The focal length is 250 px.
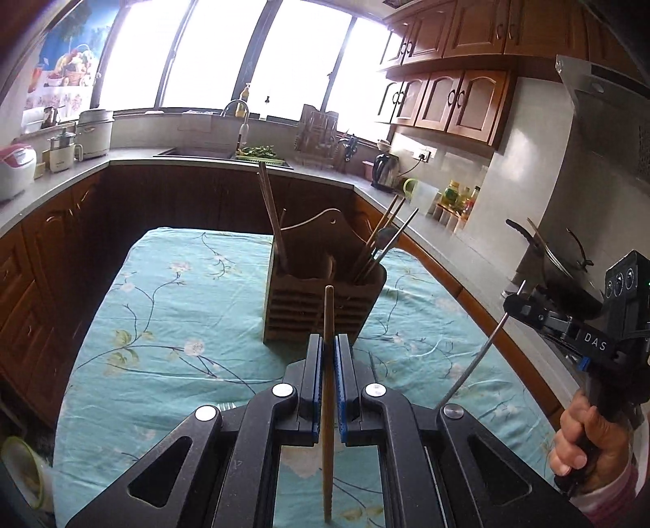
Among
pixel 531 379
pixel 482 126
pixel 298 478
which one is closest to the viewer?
pixel 298 478

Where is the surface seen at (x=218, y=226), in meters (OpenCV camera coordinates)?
(-0.591, -0.301, 1.284)

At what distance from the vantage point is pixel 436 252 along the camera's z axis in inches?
32.47

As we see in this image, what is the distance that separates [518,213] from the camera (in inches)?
31.37

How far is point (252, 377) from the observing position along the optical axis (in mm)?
306

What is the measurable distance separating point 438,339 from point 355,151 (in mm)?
1653

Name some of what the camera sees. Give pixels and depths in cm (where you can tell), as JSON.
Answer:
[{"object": "wok", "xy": [561, 268]}, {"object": "wooden utensil holder", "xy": [317, 301]}, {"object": "teal floral cloth", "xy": [175, 309], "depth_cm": 35.5}]

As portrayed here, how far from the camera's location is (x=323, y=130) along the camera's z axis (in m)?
1.666

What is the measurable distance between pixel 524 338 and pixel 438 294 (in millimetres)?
282

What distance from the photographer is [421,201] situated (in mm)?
1337

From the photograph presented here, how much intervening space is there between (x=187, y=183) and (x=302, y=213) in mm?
645

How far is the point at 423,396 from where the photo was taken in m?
0.354

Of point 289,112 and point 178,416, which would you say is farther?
point 289,112

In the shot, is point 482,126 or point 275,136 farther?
point 275,136

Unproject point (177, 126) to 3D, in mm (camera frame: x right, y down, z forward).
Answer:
(-1022, -1059, 1287)

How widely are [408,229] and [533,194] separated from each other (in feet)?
1.848

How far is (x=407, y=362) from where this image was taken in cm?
41.0

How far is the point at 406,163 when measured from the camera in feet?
5.691
